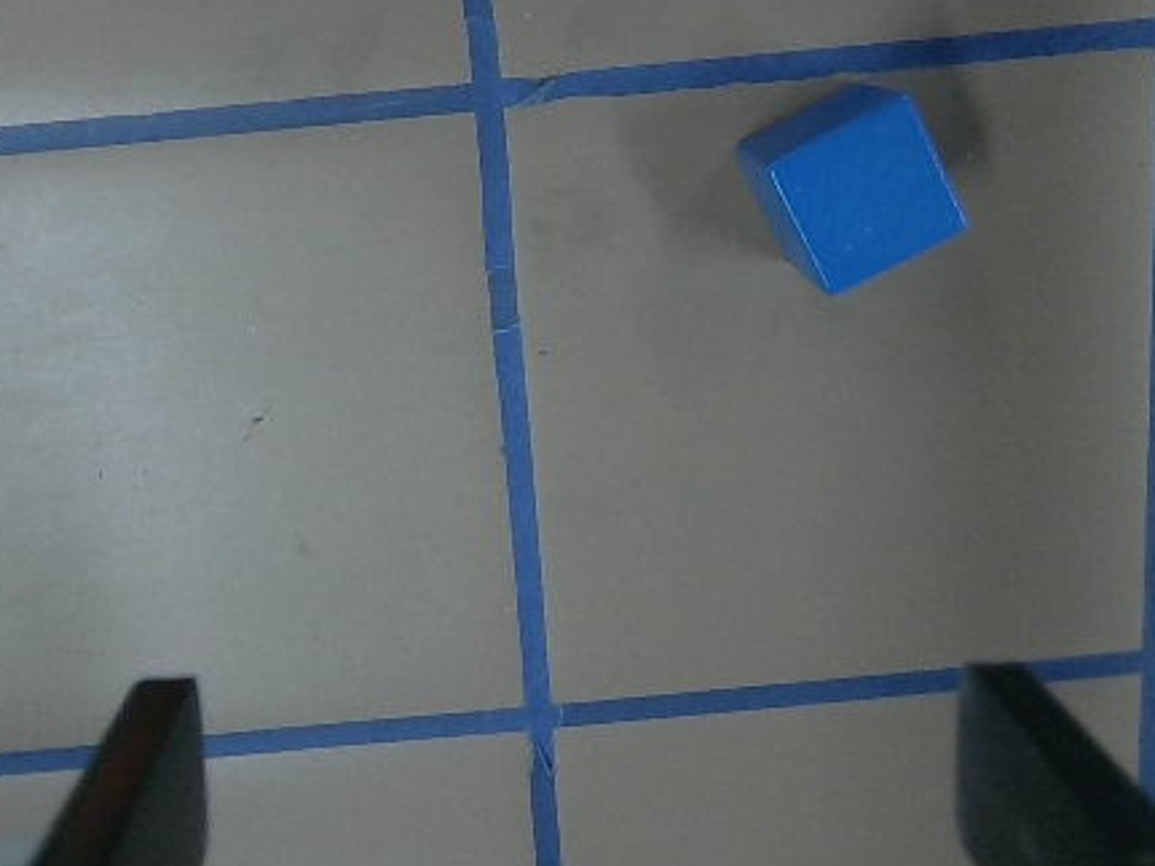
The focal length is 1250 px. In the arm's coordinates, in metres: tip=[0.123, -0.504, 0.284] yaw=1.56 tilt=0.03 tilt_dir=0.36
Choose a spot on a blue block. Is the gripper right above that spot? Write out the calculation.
Blue block: pixel (845, 175)
Going straight down, the gripper lands at: (507, 302)
Offset right in the picture ≈ 0.103 m
Offset up in the picture ≈ 0.047 m
Picture right, in the arm's axes = (cos(yaw), sin(yaw)) = (cos(1.56), sin(1.56)) = (0.011, 1.000)
Picture up, in the arm's axes = (-sin(yaw), cos(yaw)) = (-1.000, 0.011)
Move = offset right × picture right + offset up × picture up = 0.103 × (0.011, 1.000) + 0.047 × (-1.000, 0.011) = (-0.046, 0.104) m
Target = tip + move = (0.123, -0.504) + (-0.046, 0.104) = (0.077, -0.400) m
Length of the move = √((-0.046)² + 0.104²) = 0.114 m
Lined up (within 0.02 m)? 0.114 ≥ 0.02, so no
